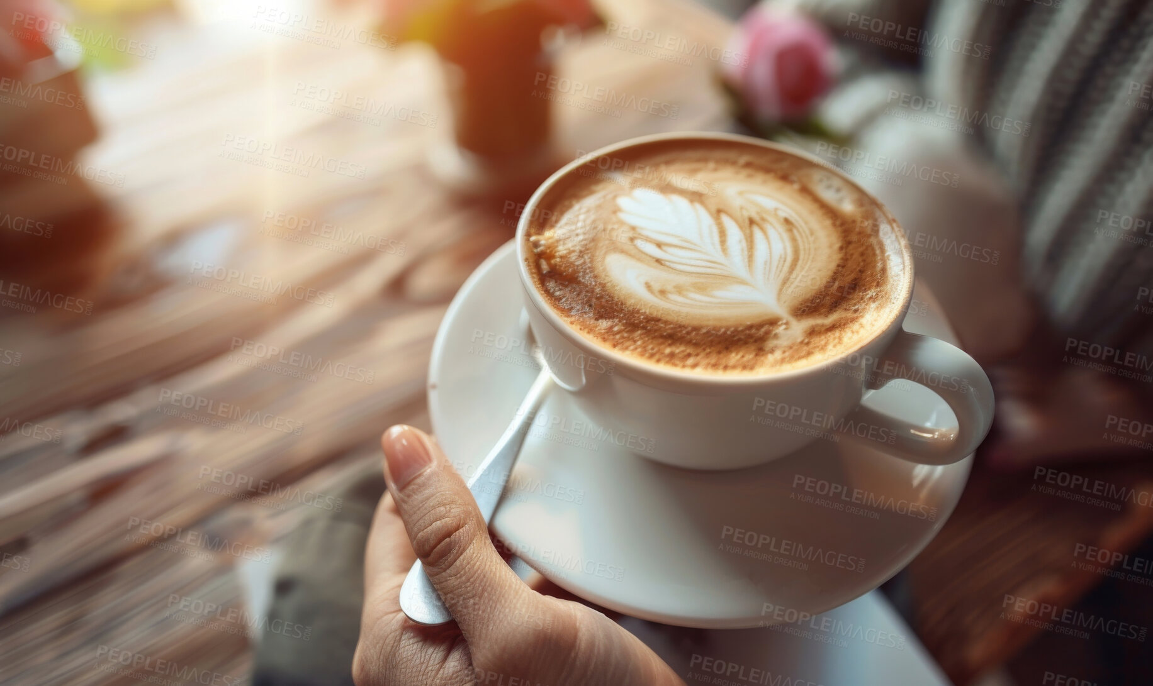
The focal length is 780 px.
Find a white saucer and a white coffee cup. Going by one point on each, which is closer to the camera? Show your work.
White saucer: at (673, 509), depth ≈ 21.9 cm
White coffee cup: at (766, 398), depth ≈ 19.9 cm
Comparison: 19.9 < 21.9
Closer: white coffee cup
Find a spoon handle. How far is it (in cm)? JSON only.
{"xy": [486, 501], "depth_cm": 21.4}
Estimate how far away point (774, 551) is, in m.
0.208
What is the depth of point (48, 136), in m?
0.326
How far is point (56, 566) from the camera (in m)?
0.243
